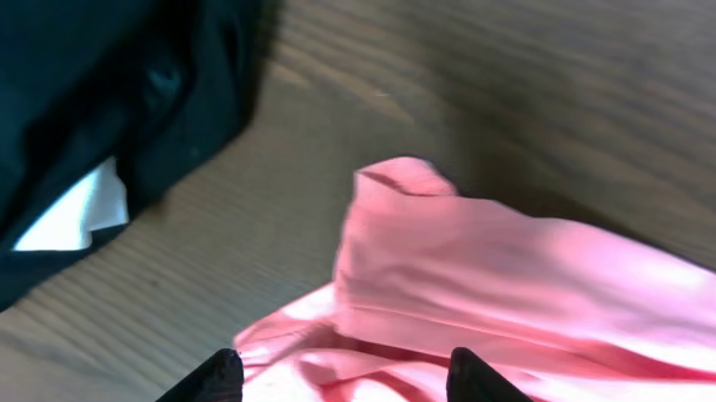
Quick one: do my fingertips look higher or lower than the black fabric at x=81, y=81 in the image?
lower
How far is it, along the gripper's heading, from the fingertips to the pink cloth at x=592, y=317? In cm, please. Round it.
roughly 7 cm
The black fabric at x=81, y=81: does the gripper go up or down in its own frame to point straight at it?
up
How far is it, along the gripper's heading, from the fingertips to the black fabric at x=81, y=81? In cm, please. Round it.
roughly 8 cm
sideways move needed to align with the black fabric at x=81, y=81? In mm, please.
91 mm to the left
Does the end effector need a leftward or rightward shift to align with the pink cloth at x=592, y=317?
right
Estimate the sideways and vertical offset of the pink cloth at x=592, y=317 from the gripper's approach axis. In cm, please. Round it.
12 cm to the right and 4 cm down
